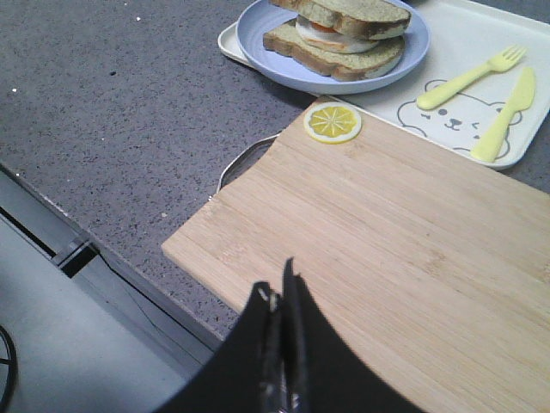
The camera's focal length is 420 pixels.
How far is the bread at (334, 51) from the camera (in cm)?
48.5
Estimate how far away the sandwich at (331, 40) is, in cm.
48.3
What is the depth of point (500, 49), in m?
0.51
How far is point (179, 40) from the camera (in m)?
0.57
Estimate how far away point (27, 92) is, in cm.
51.4
